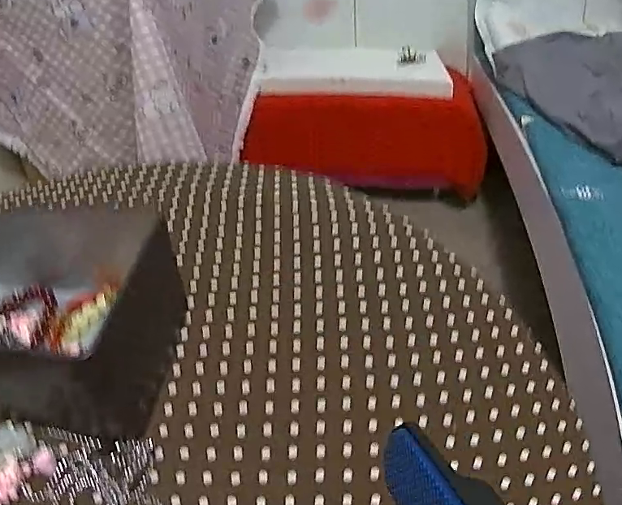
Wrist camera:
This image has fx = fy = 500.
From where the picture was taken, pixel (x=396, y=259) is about 293 mm away.
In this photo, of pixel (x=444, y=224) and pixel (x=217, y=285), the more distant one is pixel (x=444, y=224).
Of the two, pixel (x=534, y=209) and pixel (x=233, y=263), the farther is pixel (x=534, y=209).
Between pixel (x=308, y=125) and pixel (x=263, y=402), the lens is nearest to pixel (x=263, y=402).
